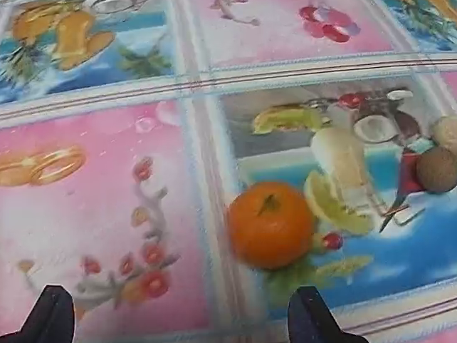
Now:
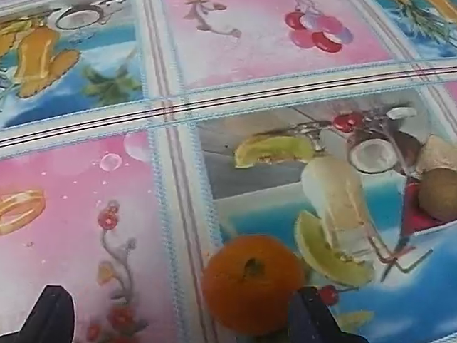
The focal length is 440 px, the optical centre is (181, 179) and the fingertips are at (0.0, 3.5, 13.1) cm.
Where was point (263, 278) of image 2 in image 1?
[277, 222]
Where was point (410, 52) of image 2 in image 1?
[411, 45]
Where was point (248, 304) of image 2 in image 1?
[264, 243]
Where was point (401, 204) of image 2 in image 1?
[398, 170]
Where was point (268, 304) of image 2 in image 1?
[282, 243]
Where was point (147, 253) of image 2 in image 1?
[177, 200]
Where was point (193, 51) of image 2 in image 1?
[217, 36]
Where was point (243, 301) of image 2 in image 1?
[259, 241]
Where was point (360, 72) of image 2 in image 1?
[365, 59]
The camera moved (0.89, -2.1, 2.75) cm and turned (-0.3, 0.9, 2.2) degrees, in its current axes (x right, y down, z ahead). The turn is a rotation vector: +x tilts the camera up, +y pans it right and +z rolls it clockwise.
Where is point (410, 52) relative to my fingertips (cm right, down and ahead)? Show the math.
In image 1: (411, 45)
Lens distortion: too large to triangulate
Estimated depth ≈ 23.4 cm
Right of the camera ≈ 13.9 cm
Down from the camera ≈ -7.7 cm
Offset = (right, down, depth) - fingertips = (13.9, -7.7, 23.4) - (0.0, 3.5, 13.1) = (13.9, -11.2, 10.3) cm
Is that point where the fingertips would close? no
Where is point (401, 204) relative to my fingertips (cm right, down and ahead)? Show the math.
In image 1: (398, 170)
Lens distortion: too large to triangulate
Estimated depth ≈ 17.7 cm
Right of the camera ≈ 9.8 cm
Down from the camera ≈ 1.1 cm
Offset = (right, down, depth) - fingertips = (9.8, 1.1, 17.7) - (0.0, 3.5, 13.1) = (9.8, -2.4, 4.6) cm
Is that point where the fingertips would close? no
